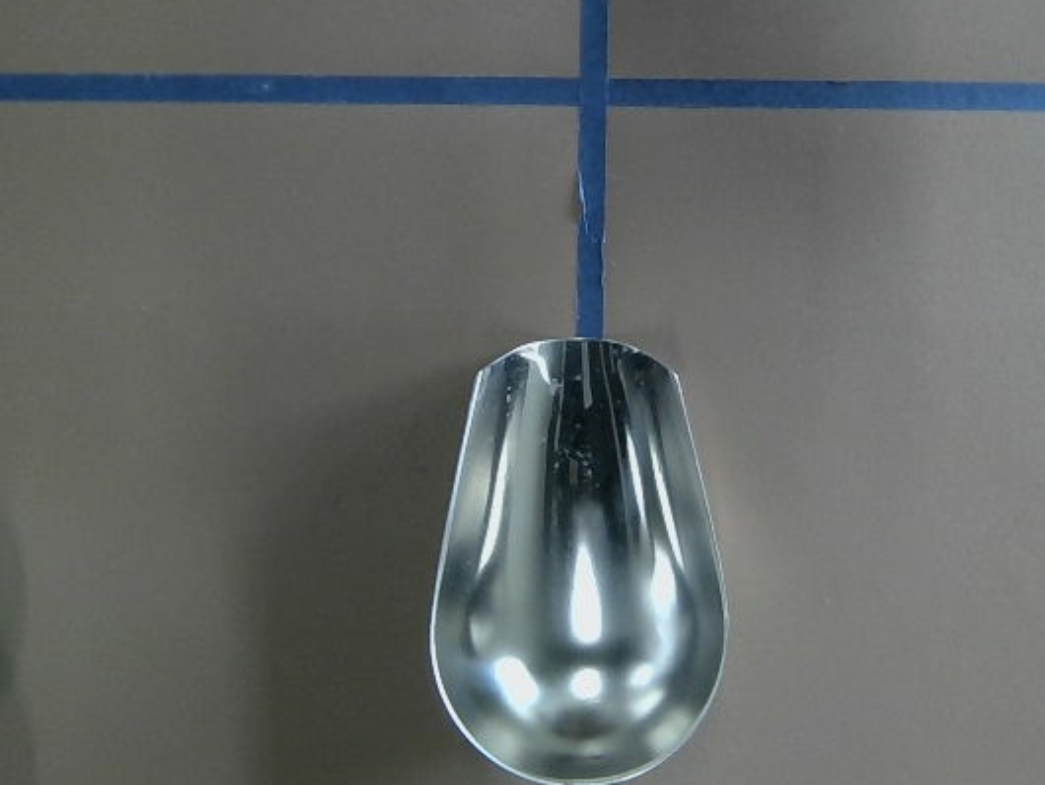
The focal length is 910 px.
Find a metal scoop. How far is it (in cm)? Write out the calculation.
Position in the image: (580, 612)
Endpoints: (437, 589), (725, 621)
Size in pixels = √((725 − 437)² + (621 − 589)²) = 290 px
Actual size ≈ 9.9 cm
Distance = focal length × actual size / size in pixels = 910 × 9.9 / 290 = 31.1 cm
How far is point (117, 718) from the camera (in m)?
0.342
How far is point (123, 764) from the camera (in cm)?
34.3
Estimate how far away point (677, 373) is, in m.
0.338
